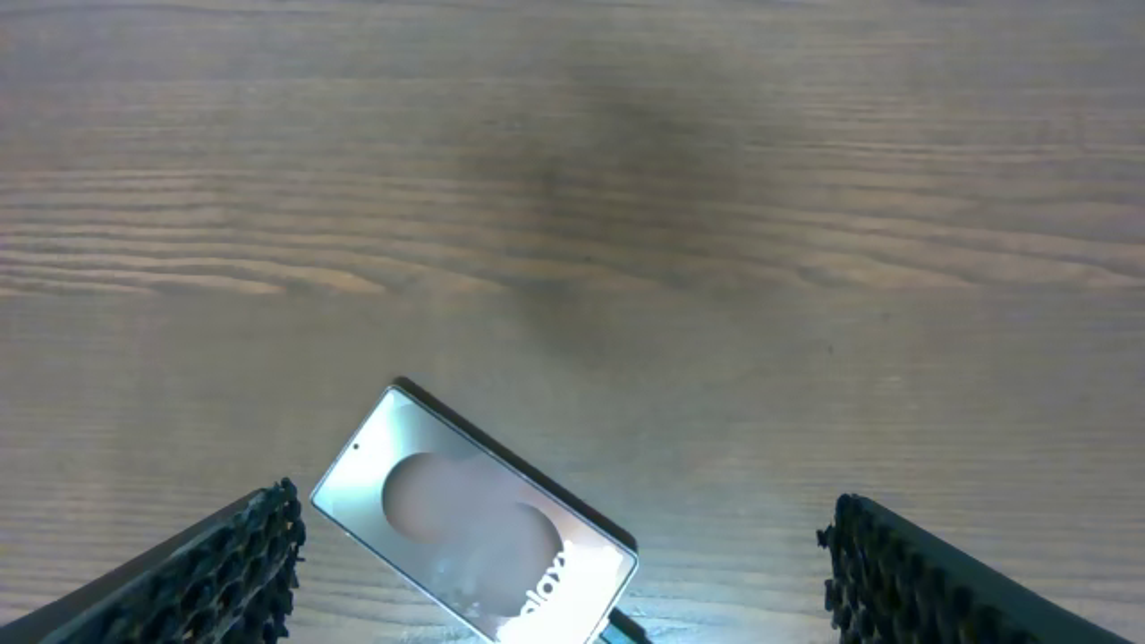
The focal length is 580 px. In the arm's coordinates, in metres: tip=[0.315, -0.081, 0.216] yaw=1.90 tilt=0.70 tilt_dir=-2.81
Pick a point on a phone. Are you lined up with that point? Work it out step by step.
Phone: at (476, 519)
Spot straight below the gripper: (576, 484)
Offset right in the image: about -0.052 m
Offset up in the image: about -0.018 m
Image right, in the arm's axes = (cos(yaw), sin(yaw)) = (cos(1.90), sin(1.90)) = (-0.323, 0.946)
Image up, in the arm's axes = (-sin(yaw), cos(yaw)) = (-0.946, -0.323)
Move = offset right * image right + offset up * image up = -0.052 * (-0.323, 0.946) + (-0.018) * (-0.946, -0.323) = (0.034, -0.043) m
Goal = tip + move = (0.315, -0.081) + (0.034, -0.043) = (0.349, -0.124) m
Distance to move = sqrt(0.034^2 + (-0.043)^2) = 0.055 m
Lined up (within 0.02 m)? 0.055 >= 0.02, so no
